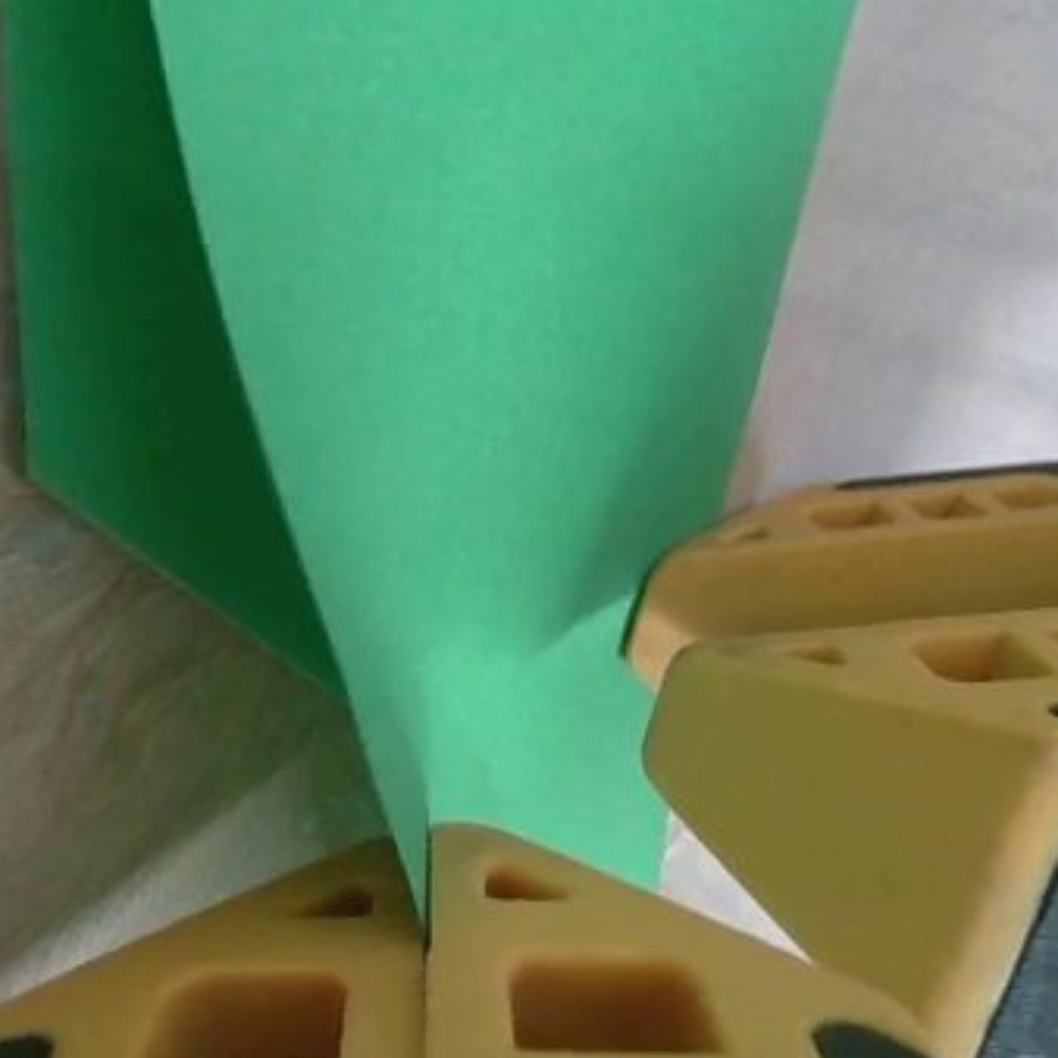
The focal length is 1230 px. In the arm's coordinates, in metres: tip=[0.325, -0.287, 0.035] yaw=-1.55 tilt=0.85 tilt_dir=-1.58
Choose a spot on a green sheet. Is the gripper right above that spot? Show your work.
Green sheet: at (486, 164)
Going straight down, the gripper lands at: (267, 777)
Offset right in the picture ≈ 0.023 m
Offset up in the picture ≈ 0.049 m
Picture right, in the arm's axes = (cos(yaw), sin(yaw)) = (cos(-1.55), sin(-1.55)) = (0.021, -1.000)
Picture up, in the arm's axes = (-sin(yaw), cos(yaw)) = (1.000, 0.021)
Move = offset right · picture right + offset up · picture up = 0.023 · (0.021, -1.000) + 0.049 · (1.000, 0.021) = (0.049, -0.022) m
Target = tip + move = (0.325, -0.287) + (0.049, -0.022) = (0.374, -0.309) m
Distance to move = √(0.049² + (-0.022)²) = 0.054 m
Lined up (within 0.02 m)? 0.054 ≥ 0.02, so no
